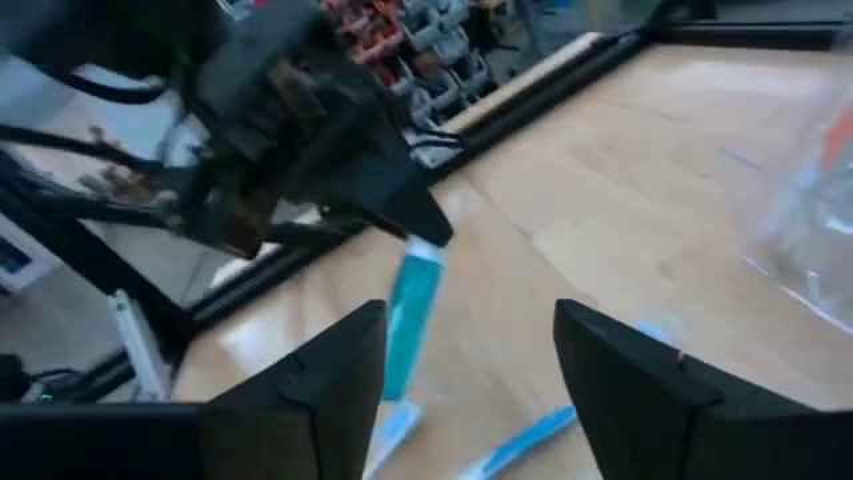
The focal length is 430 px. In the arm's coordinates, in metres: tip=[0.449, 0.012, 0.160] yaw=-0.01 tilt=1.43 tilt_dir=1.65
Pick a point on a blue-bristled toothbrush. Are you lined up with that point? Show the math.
Blue-bristled toothbrush: pixel (552, 424)
Spot straight below the gripper: below the image
Gap right in the image: about -0.019 m
Gap up in the image: about 0.069 m
Image right, in the arm's axes = (cos(yaw), sin(yaw)) = (cos(-0.01), sin(-0.01)) = (1.000, -0.010)
Image up, in the arm's axes = (-sin(yaw), cos(yaw)) = (0.010, 1.000)
Move = gap right * image right + gap up * image up = -0.019 * (1.000, -0.010) + 0.069 * (0.010, 1.000) = (-0.018, 0.069) m
Goal = tip + move = (0.449, 0.012) + (-0.018, 0.069) = (0.431, 0.081) m
Distance to move = sqrt((-0.018)^2 + 0.069^2) = 0.071 m
Lined up (within 0.02 m)? 0.071 >= 0.02, so no
